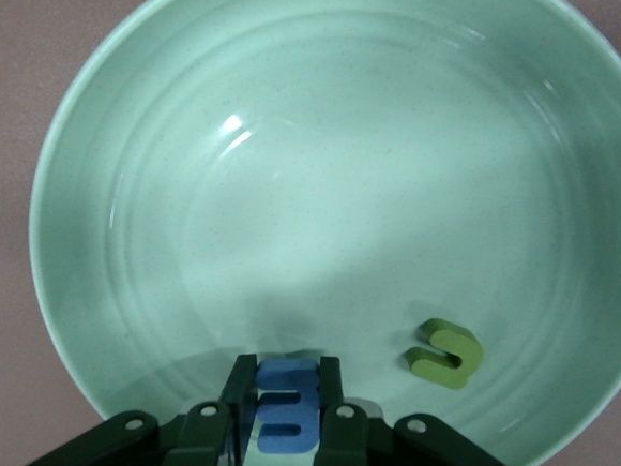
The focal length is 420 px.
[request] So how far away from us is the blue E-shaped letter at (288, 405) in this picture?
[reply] 5.9 in
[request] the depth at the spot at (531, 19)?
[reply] 4.2 in
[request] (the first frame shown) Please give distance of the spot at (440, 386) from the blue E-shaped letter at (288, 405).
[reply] 2.5 in
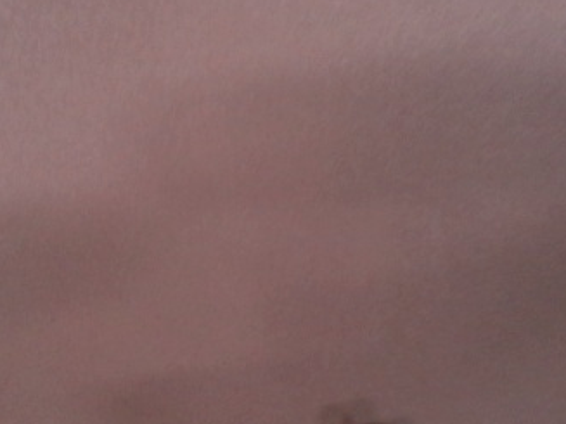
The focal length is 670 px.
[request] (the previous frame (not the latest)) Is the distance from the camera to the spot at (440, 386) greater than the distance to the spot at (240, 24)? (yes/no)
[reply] yes
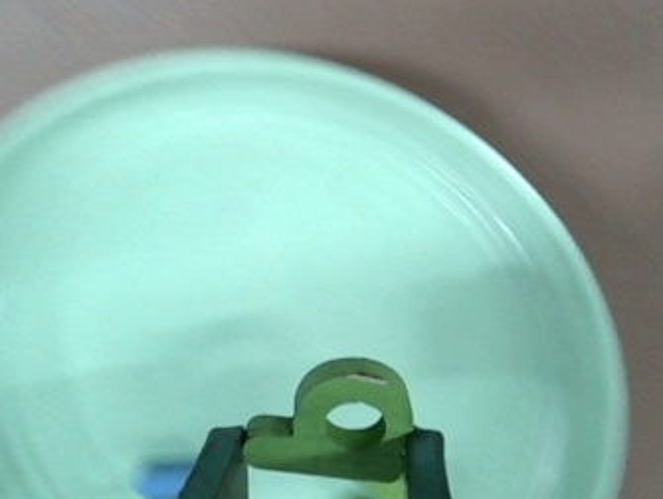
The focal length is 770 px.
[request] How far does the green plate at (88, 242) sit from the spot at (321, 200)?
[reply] 2.7 in
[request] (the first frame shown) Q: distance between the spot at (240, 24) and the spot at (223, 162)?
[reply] 1.7 in
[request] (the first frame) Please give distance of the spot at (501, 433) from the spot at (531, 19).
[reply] 5.7 in
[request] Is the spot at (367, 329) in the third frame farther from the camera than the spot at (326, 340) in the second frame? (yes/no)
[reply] yes
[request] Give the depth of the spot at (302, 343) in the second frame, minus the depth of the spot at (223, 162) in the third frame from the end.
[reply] 1.8 in
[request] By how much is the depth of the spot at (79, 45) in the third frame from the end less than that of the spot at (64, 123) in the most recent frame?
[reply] 2.3 in
